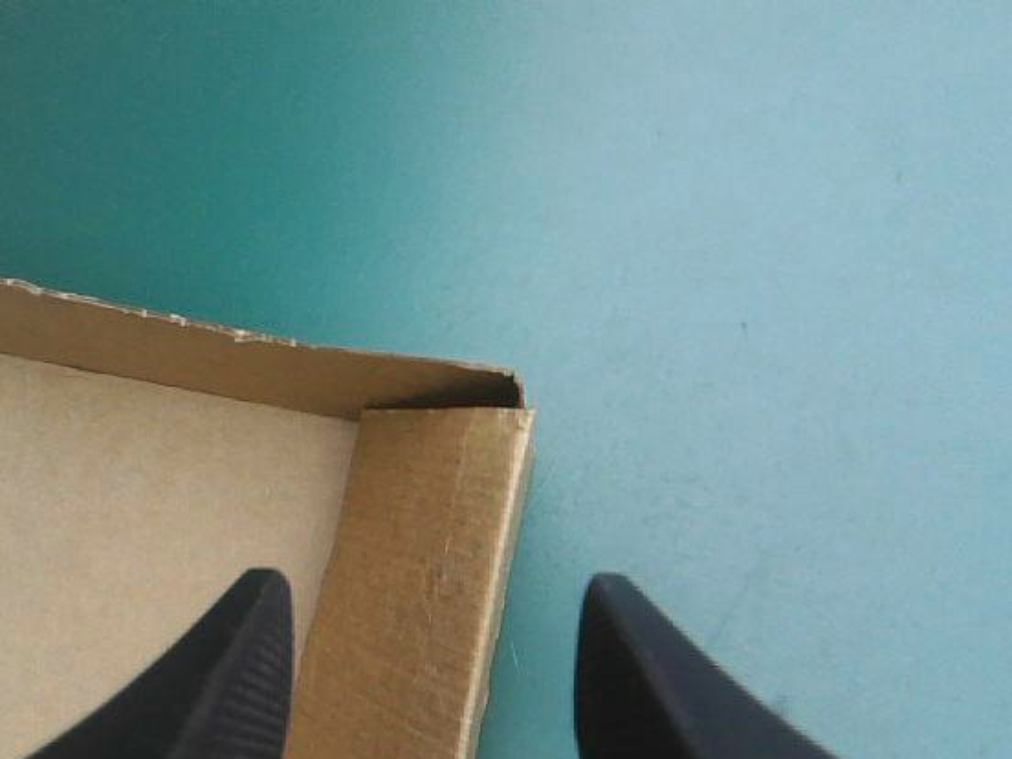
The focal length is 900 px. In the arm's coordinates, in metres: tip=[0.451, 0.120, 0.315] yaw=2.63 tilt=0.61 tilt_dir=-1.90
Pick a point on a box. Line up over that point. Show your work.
Box: pixel (116, 532)
Going straight down, the gripper lands at: (483, 626)
Offset right in the picture ≈ -0.145 m
Offset up in the picture ≈ 0.031 m
Picture right, in the arm's axes = (cos(yaw), sin(yaw)) = (cos(2.63), sin(2.63)) = (-0.872, 0.490)
Picture up, in the arm's axes = (-sin(yaw), cos(yaw)) = (-0.490, -0.872)
Move = offset right * picture right + offset up * picture up = -0.145 * (-0.872, 0.490) + 0.031 * (-0.490, -0.872) = (0.111, -0.098) m
Goal = tip + move = (0.451, 0.120) + (0.111, -0.098) = (0.562, 0.022) m
Length of the move = sqrt(0.111^2 + (-0.098)^2) = 0.148 m
Lined up before the move (within 0.02 m)? 0.148 >= 0.02, so no
